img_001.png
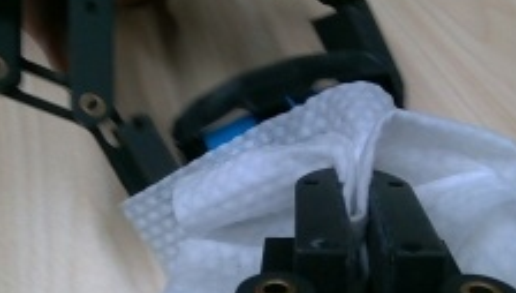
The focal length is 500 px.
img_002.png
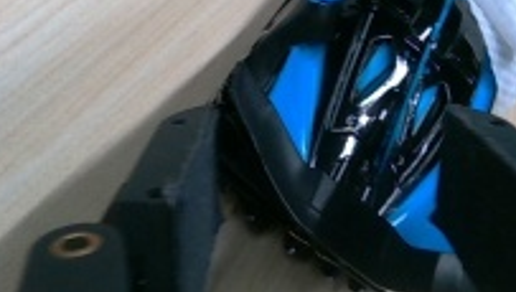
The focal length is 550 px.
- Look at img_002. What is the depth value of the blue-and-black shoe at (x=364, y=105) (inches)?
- About 5 in.
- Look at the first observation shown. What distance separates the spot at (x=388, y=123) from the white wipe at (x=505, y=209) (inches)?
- Looks like 1 in.
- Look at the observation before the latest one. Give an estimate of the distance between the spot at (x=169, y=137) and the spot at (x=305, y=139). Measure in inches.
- Around 3 in.
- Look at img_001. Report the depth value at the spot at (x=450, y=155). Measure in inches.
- Roughly 4 in from the viewpoint.
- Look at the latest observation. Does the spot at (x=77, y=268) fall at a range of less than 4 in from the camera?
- Yes.
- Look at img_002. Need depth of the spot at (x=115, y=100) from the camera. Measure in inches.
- I'd estimate 5 in.
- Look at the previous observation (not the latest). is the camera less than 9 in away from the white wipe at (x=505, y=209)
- Yes.
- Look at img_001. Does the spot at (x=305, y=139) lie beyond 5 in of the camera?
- No.
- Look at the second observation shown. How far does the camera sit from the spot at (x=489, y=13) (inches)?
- It's about 6 in away.
